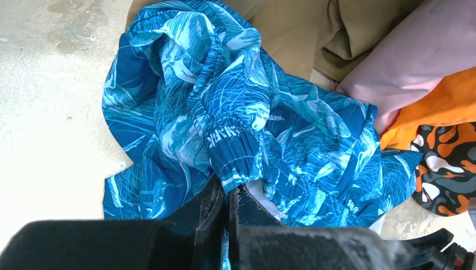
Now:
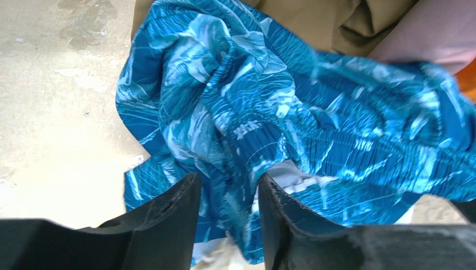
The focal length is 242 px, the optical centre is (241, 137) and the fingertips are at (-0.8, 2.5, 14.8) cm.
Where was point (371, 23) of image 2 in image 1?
[349, 47]
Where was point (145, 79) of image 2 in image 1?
[130, 81]
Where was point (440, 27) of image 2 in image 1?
[406, 59]
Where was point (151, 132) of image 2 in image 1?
[136, 139]
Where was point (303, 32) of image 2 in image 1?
[286, 52]
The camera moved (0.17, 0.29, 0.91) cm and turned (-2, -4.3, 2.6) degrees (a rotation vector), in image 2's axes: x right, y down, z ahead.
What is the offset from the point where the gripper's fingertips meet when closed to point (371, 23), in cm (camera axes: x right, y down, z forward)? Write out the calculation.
In image 1: (349, 47)
Lens distortion: small
Without the rotation = (349, 47) rotated by (2, 4.3, -2.6) degrees = (369, 28)
Shift in y = 28 − 23 = 5 px, too small to triangulate
Depth by eye ≈ 28.2 cm
Right of the camera ≈ 15.3 cm
Down from the camera ≈ -13.4 cm
Offset = (right, down, depth) − fingertips = (15.3, -13.4, 28.2) − (-0.8, 2.5, 14.8) = (16.1, -15.9, 13.4) cm
Between the fingers? no
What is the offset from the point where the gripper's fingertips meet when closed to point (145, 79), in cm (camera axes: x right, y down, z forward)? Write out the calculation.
In image 1: (130, 81)
Lens distortion: small
Without the rotation = (130, 81) rotated by (2, 4.3, -2.6) degrees = (148, 79)
Shift in x = 148 − 145 = 3 px, too small to triangulate
Depth by eye ≈ 17.9 cm
Right of the camera = (x − centre x) × depth ÷ focal length = (145 − 241) × 17.9 ÷ 242 = -7.1 cm
Down from the camera = (y − centre y) × depth ÷ focal length = (79 − 137) × 17.9 ÷ 242 = -4.3 cm
Offset = (right, down, depth) − fingertips = (-7.1, -4.3, 17.9) − (-0.8, 2.5, 14.8) = (-6.3, -6.8, 3.1) cm
Between the fingers? no
